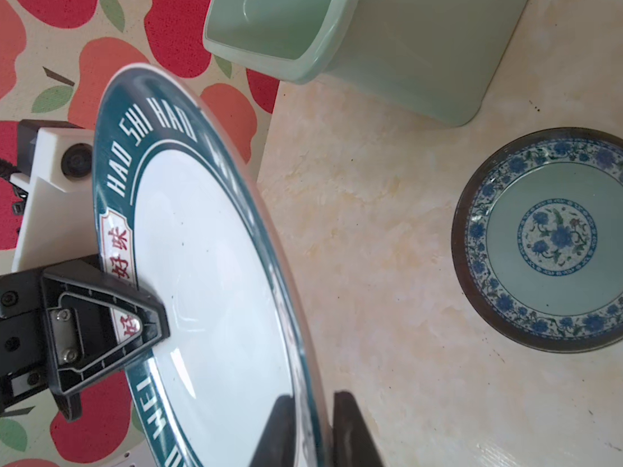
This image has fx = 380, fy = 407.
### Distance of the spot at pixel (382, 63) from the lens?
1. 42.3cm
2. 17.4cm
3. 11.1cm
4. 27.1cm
4

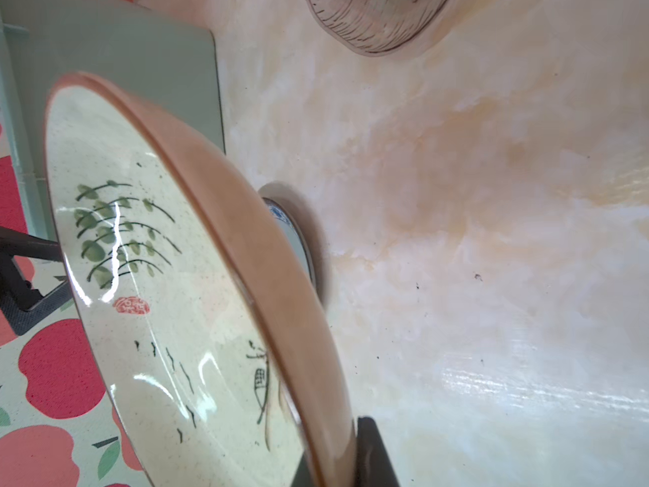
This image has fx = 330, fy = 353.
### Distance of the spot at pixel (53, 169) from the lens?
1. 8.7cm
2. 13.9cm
2

